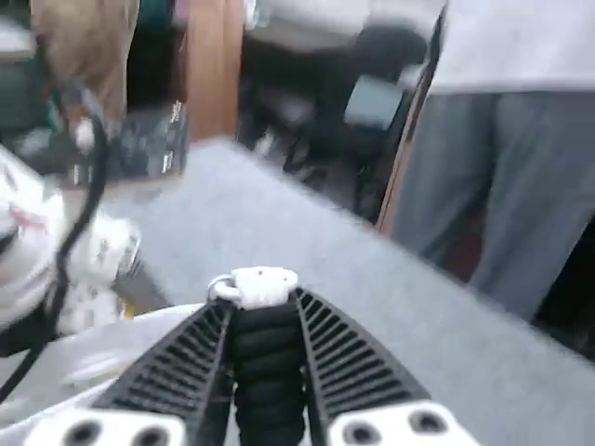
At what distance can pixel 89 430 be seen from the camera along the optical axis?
71mm

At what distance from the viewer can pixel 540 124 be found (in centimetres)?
71.9

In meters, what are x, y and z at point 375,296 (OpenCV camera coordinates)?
(0.101, 0.097, 0.516)

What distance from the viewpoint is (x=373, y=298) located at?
513mm

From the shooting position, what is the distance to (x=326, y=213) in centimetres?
67.0

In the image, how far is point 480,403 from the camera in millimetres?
408

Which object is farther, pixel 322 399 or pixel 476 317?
pixel 476 317

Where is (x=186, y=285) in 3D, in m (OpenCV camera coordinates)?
(-0.122, 0.079, 0.490)

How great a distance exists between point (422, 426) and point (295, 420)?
4.4 cm

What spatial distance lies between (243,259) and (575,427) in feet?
1.278

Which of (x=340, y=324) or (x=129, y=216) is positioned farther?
(x=129, y=216)

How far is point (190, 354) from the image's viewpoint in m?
0.095

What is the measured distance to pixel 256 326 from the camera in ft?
0.362

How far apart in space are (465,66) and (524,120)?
0.461 feet

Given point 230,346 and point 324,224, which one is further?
point 324,224

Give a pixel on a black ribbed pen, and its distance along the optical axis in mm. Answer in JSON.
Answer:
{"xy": [268, 357], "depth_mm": 109}

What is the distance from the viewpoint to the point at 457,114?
0.818 metres

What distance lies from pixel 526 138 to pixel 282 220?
462mm
